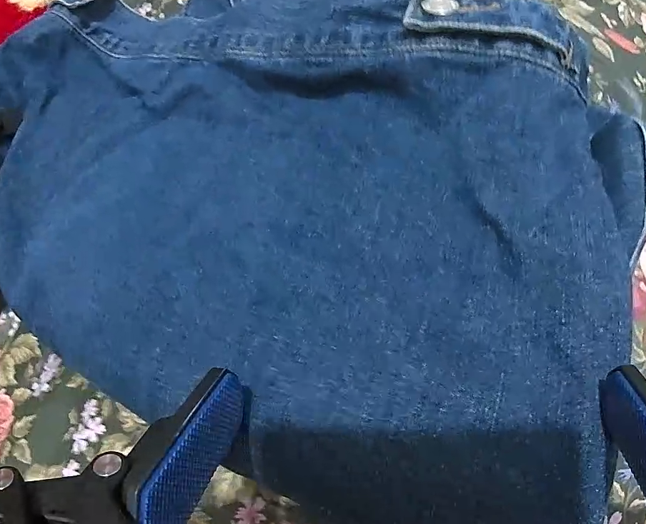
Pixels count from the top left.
In camera coordinates, the spot at (x=522, y=496) has a depth of 4 inches.
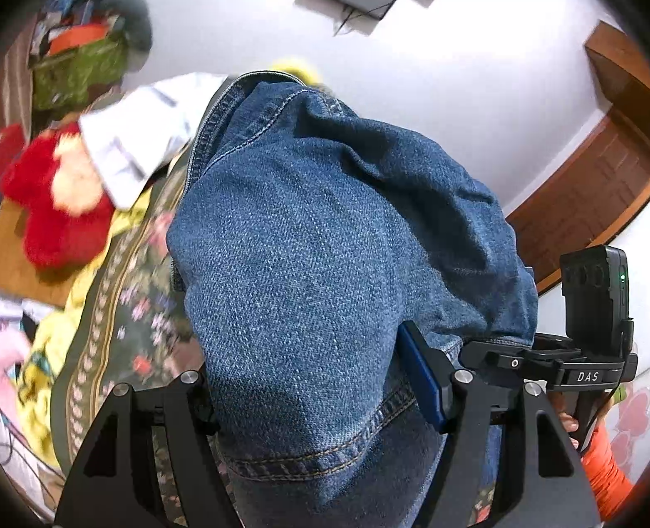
In camera coordinates, the spot at (x=310, y=76) has a depth of 44 inches.
